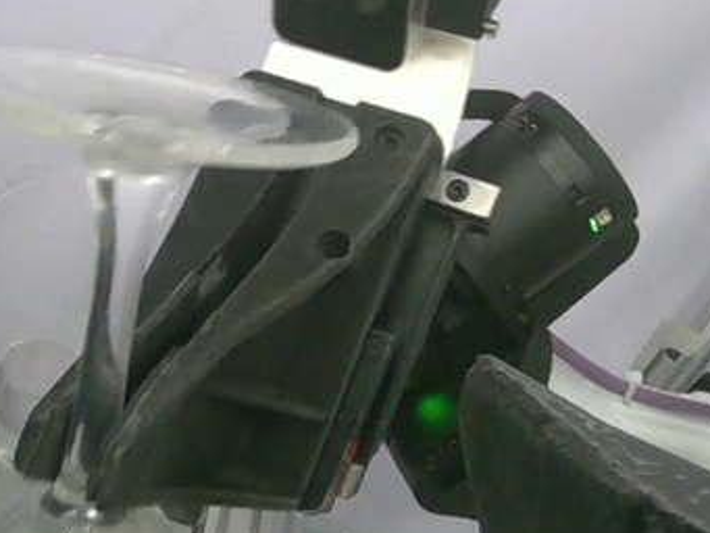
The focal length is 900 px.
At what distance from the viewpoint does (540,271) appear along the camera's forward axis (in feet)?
1.039

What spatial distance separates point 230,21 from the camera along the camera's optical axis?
2.011ft

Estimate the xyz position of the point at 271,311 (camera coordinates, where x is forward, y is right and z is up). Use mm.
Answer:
(188, -18, -9)

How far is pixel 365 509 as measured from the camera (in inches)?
32.32

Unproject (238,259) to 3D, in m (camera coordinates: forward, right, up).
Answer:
(0.201, -0.027, 0.002)

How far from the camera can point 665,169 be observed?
27.71 inches

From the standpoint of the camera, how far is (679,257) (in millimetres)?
741

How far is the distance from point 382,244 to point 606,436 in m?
0.111

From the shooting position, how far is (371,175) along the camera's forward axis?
0.217m

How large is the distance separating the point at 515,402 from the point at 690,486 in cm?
3.2

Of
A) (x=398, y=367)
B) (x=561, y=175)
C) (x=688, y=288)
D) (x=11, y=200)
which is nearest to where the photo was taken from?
(x=398, y=367)

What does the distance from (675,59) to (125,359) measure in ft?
1.952

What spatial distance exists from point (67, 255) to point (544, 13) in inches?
15.56

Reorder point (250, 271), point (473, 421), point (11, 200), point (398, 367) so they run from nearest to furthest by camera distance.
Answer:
point (473, 421) → point (250, 271) → point (398, 367) → point (11, 200)

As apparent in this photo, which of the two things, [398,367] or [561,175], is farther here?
[561,175]

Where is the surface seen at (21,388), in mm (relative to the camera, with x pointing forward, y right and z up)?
(485, -187, -69)

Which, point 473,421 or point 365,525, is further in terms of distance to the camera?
point 365,525

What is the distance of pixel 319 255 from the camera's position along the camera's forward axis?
0.658 feet

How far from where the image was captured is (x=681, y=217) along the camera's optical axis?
72.2cm

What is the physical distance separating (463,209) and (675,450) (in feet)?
0.850

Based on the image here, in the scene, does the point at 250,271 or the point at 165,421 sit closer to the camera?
the point at 165,421

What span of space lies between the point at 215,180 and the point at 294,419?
6.0 centimetres

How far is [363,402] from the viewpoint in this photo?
0.220m
